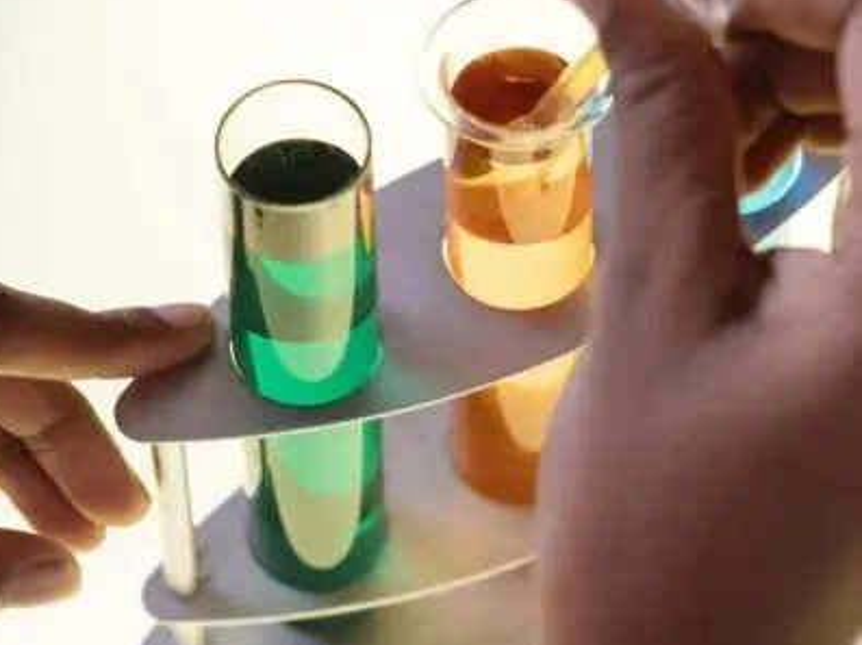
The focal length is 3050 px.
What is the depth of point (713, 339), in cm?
42.6
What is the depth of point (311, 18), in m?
0.67
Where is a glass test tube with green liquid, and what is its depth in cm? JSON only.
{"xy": [305, 324], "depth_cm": 49.2}
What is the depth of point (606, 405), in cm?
43.1
